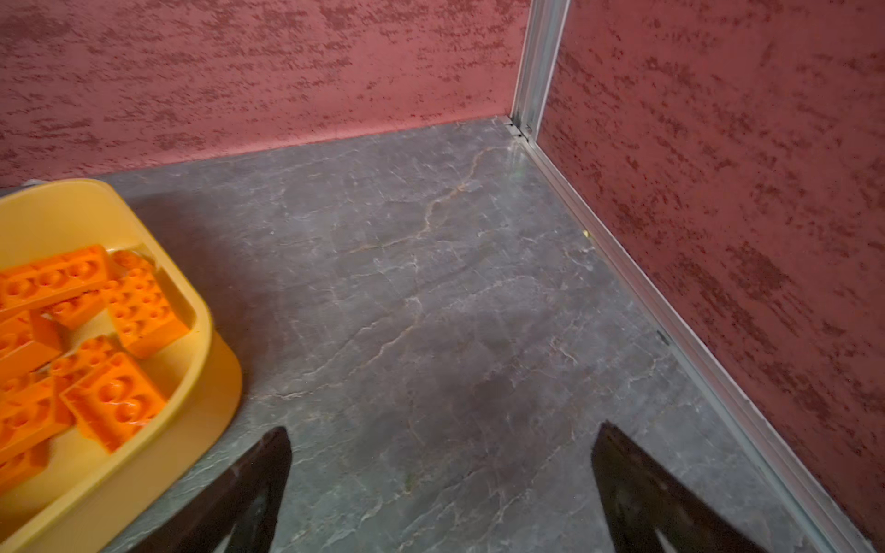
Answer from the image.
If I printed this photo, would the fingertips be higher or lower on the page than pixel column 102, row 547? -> higher
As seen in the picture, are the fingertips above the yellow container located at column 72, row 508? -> yes
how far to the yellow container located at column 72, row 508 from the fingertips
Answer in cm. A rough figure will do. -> 15 centimeters
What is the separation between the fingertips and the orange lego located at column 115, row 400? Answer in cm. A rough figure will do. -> 21 centimeters
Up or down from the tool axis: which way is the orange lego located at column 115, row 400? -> down
